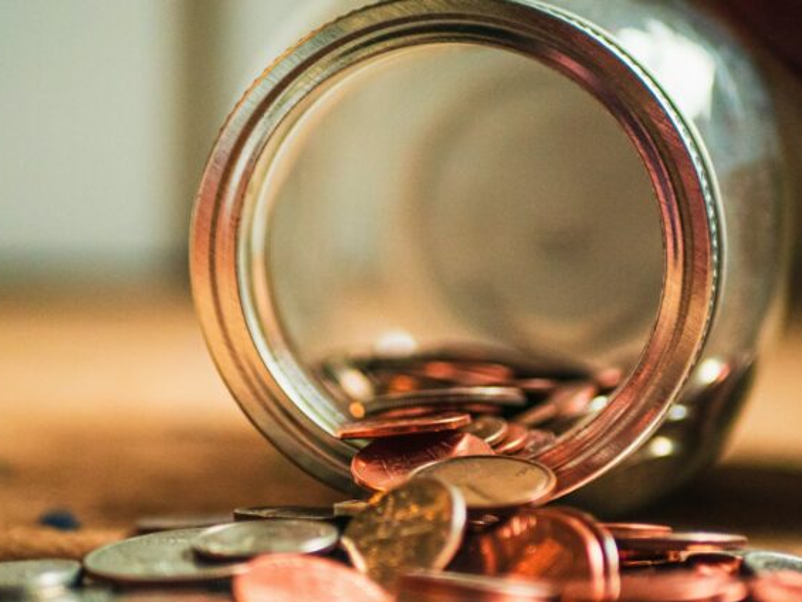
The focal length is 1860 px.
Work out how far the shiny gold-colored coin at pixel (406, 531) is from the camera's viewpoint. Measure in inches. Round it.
Roughly 9 in
